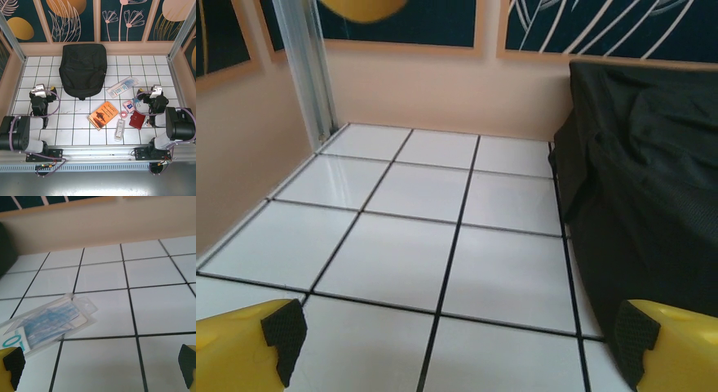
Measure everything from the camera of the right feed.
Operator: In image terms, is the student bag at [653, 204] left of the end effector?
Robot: no
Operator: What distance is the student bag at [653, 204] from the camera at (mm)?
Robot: 174 mm
